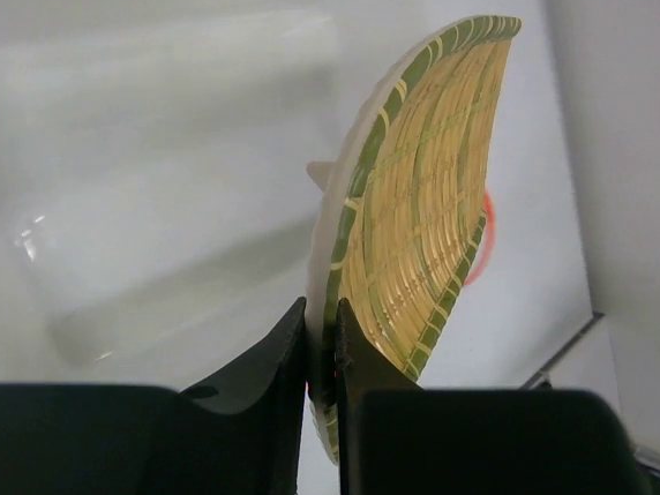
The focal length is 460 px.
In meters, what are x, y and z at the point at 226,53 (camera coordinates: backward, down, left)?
(-0.401, -0.171, 0.091)

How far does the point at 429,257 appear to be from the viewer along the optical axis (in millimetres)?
242

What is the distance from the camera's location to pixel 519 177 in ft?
2.10

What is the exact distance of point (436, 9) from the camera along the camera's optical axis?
1.737ft

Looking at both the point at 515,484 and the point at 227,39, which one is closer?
the point at 515,484

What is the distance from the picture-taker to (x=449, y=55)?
18.0 cm

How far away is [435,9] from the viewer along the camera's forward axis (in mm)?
528

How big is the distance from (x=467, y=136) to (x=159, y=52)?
10.45 inches

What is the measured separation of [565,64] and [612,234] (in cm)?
28.2

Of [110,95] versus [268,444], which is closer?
[268,444]

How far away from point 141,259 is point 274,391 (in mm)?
336

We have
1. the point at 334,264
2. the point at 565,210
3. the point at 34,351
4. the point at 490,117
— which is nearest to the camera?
the point at 334,264

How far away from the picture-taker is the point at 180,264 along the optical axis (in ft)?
1.30

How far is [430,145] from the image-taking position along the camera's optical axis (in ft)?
0.71

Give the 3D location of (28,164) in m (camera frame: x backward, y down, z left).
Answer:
(-0.331, -0.060, 0.219)

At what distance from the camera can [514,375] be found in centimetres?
67.4

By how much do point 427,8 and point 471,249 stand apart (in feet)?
1.20

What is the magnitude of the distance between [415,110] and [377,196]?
0.127 feet

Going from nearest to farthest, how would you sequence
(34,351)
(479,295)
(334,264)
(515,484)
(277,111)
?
(515,484) → (334,264) → (34,351) → (277,111) → (479,295)

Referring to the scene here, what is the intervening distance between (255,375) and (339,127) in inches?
16.30

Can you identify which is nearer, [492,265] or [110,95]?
[110,95]

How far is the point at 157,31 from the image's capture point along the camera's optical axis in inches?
14.51

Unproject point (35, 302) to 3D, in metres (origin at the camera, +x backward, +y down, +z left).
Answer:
(-0.340, 0.041, 0.220)
